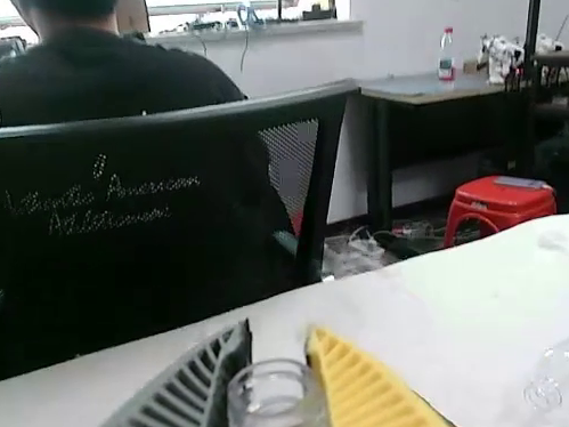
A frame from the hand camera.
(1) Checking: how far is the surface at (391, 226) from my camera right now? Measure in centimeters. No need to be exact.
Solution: 255
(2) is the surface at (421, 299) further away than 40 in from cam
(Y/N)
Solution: N
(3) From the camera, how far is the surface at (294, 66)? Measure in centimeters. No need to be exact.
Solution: 216
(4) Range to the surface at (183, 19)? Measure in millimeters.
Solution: 2065
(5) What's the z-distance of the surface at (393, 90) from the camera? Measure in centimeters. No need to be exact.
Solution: 199
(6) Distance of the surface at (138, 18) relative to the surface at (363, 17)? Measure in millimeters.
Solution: 916
